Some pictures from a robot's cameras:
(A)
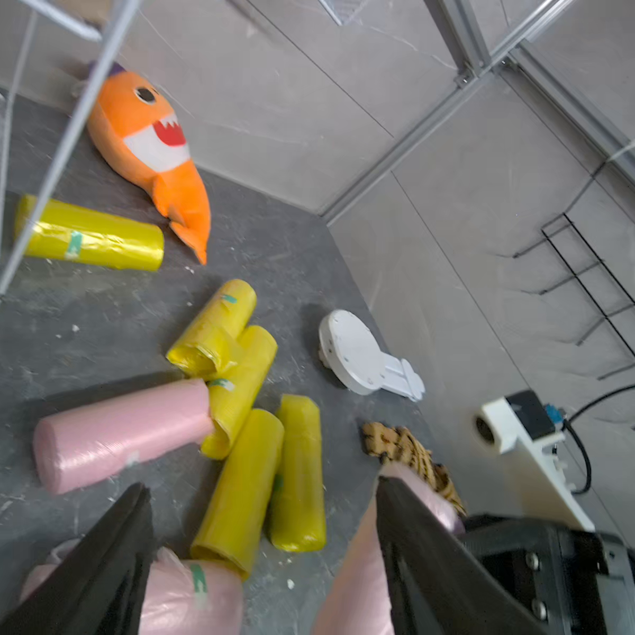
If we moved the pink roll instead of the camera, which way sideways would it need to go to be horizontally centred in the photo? right
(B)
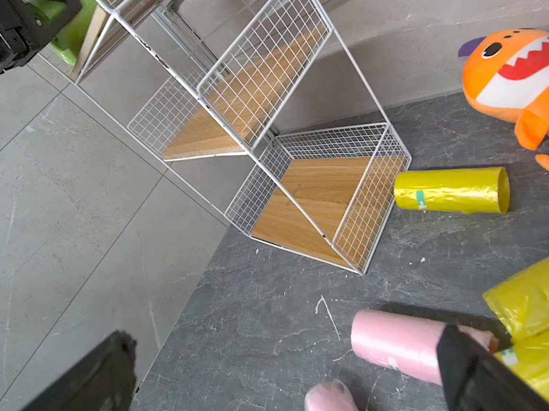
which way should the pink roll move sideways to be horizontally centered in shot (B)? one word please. left
